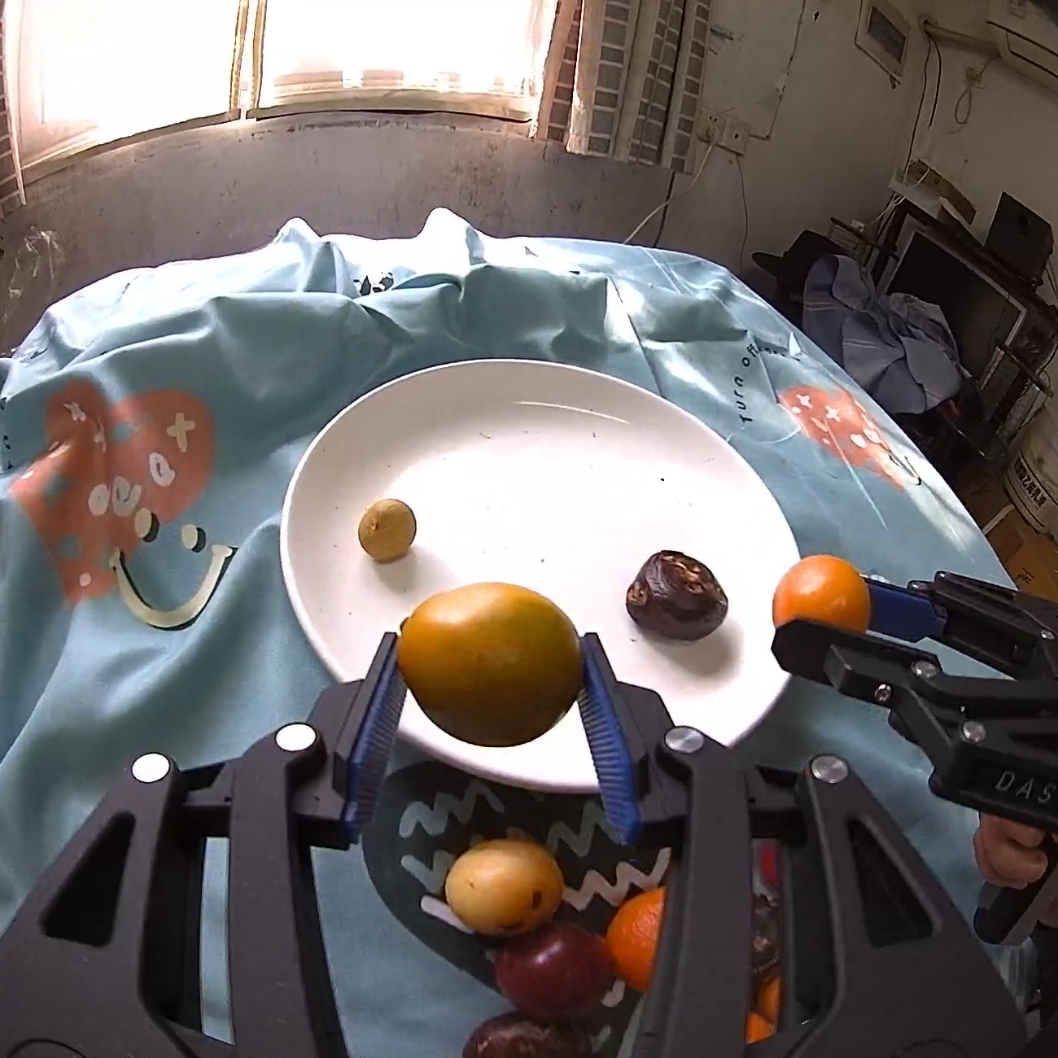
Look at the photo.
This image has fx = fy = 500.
Input: If the yellow fruit @ column 490, row 659 were nudged slightly to the left from the camera's view, would the yellow fruit @ column 490, row 659 and the orange fruit @ column 824, row 589 end up closer together or further apart?
Output: Further apart
Input: Sweeping across the image from its left edge, which of the orange fruit @ column 824, row 589 or the yellow fruit @ column 490, row 659 would the gripper draw level with first?
Output: The yellow fruit
